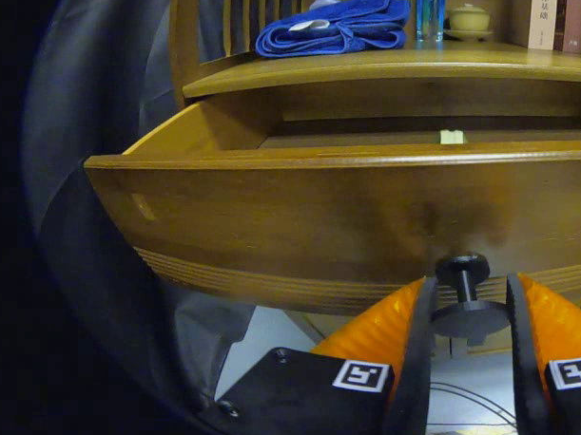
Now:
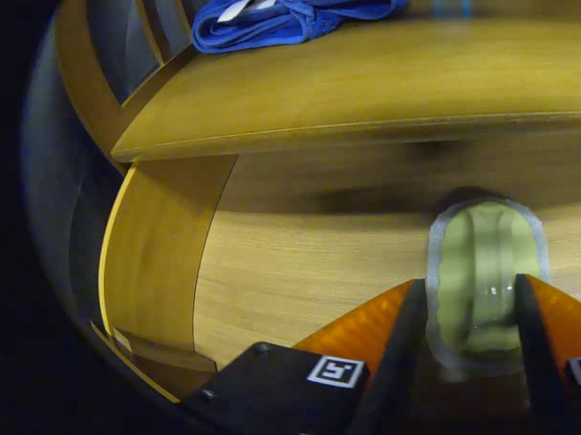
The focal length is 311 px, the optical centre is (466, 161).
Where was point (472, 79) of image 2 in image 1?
[442, 59]
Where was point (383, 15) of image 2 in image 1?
[391, 46]
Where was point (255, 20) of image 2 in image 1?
[311, 36]
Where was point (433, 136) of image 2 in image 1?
[423, 73]
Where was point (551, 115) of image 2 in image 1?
[480, 65]
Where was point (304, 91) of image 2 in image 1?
[353, 62]
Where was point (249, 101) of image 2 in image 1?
[317, 65]
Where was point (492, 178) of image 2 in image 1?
hidden
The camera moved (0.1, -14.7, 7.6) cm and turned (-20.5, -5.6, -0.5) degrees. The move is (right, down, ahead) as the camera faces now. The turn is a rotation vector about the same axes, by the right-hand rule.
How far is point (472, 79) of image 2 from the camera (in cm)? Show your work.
Match in image 1: (442, 59)
Lens distortion: too large to triangulate
Estimated depth: about 13.3 cm
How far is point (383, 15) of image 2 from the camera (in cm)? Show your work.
Match in image 1: (391, 46)
Lens distortion: too large to triangulate
Estimated depth: about 18.8 cm
